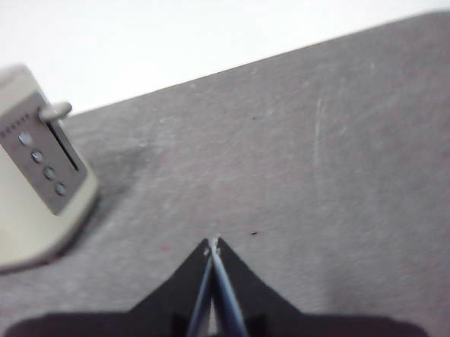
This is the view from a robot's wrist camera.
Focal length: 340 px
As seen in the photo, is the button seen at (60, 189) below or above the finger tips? In the photo, the button seen at (60, 189) is above the finger tips.
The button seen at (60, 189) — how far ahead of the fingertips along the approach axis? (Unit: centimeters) For the fingertips to be even with the button seen at (60, 189), the arm must advance 23.3 cm.
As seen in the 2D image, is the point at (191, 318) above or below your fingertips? In the 2D image, the point at (191, 318) is below the fingertips.
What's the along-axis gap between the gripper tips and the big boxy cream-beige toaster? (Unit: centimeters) Depth-wise, along the approach, the big boxy cream-beige toaster lies in front of the fingers by 20.5 cm.
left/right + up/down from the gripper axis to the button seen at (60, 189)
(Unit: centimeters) The alignment correction needed for the button seen at (60, 189) in the end effector's frame is 16.2 cm left and 6.8 cm down.
